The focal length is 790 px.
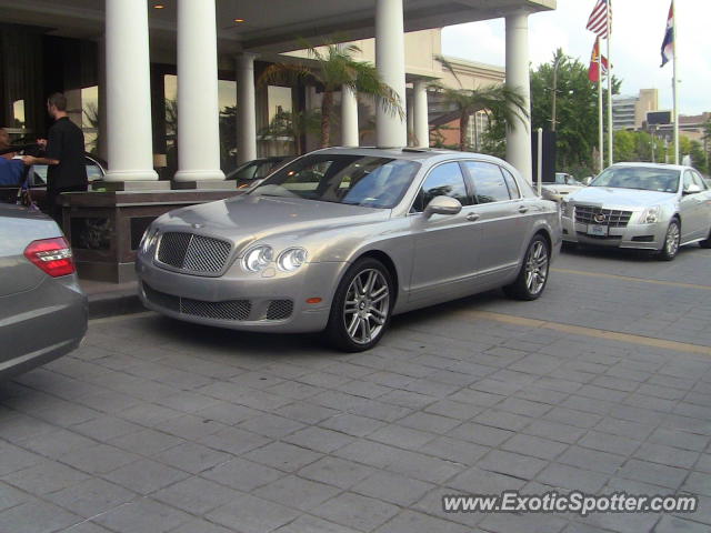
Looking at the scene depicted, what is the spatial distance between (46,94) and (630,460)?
1783cm

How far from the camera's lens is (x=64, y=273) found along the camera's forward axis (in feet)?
15.3

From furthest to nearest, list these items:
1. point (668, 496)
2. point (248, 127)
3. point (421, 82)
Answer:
point (421, 82), point (248, 127), point (668, 496)

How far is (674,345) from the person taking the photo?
6.95 m

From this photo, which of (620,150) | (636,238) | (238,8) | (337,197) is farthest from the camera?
(620,150)

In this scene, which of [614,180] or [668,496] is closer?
[668,496]

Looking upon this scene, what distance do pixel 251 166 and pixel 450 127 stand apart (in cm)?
1803

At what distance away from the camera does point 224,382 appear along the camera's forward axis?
17.5 feet

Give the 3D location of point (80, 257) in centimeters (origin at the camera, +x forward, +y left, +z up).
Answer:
(854, 299, 10)

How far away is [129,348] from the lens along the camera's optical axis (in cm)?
612

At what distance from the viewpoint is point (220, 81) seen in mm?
22422

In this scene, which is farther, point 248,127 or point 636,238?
point 248,127

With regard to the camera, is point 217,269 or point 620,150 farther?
point 620,150

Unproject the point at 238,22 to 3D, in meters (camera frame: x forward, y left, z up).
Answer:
(17.83, 2.66, 5.53)

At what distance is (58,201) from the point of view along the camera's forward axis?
8.60m

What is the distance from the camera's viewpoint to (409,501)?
3.62m

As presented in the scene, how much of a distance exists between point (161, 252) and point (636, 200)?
920 centimetres

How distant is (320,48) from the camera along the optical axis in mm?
20656

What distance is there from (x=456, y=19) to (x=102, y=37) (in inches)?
324

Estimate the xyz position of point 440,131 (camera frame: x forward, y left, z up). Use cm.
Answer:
(3372, -365, 579)

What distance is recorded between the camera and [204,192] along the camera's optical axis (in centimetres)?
936

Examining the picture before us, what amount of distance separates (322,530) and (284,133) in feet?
69.3

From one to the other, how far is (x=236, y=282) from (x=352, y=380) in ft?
3.60
